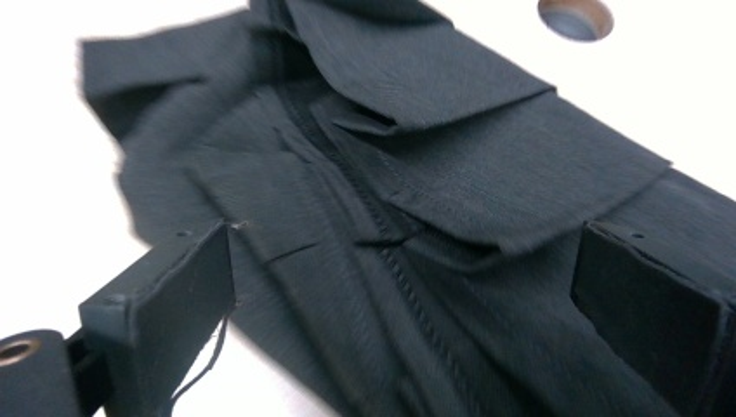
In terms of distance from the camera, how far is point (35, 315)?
15.8 centimetres

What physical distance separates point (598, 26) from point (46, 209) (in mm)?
325

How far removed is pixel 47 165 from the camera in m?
0.186

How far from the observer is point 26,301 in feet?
0.526

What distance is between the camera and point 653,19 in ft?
0.784

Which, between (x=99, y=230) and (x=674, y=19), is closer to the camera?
(x=99, y=230)

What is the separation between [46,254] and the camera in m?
0.168

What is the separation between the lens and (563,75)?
21.9 cm

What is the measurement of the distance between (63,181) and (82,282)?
54mm

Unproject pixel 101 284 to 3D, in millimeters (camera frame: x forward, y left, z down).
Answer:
(164, 117, 33)

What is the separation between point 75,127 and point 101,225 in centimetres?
6.0

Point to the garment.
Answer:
(417,198)

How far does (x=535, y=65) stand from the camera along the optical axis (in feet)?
0.725

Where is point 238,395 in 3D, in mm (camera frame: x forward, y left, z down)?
(152, 52, 76)

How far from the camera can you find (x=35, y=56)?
0.693 feet

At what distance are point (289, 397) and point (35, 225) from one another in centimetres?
14.2
